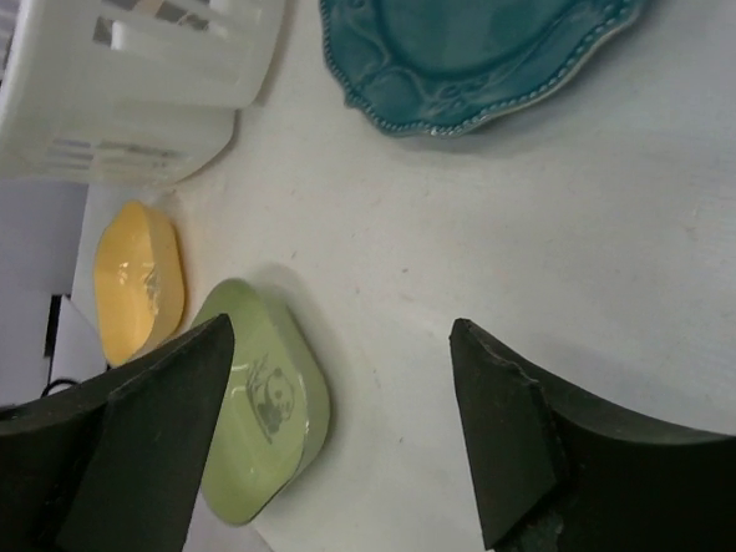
Operator: Would you say the green plate at (263, 420) is behind the yellow plate at (141, 283), depth-wise, from the camera's view? Return JSON.
Robot: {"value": false}
Operator: Depth estimate for the scalloped teal plate at (486, 34), please. I need it in meters. Return JSON.
Robot: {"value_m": 0.236}
Operator: distance from camera to the surface at (299, 375), in meters? Return JSON.
Robot: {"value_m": 0.276}
